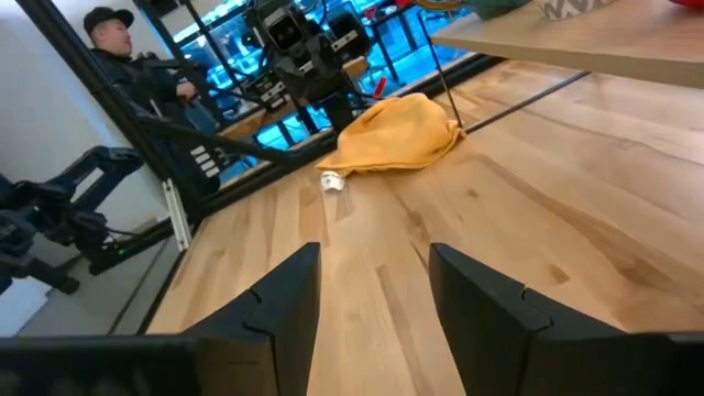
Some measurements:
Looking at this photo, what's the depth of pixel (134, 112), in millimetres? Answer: roughly 650 millimetres
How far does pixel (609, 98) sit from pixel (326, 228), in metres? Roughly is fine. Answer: roughly 0.38 metres
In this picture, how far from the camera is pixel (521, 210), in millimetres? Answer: roughly 333 millimetres
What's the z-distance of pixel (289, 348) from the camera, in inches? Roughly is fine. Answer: roughly 3 inches
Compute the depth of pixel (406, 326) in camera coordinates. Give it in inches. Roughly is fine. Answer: roughly 11 inches
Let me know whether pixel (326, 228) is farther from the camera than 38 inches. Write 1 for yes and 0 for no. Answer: 0
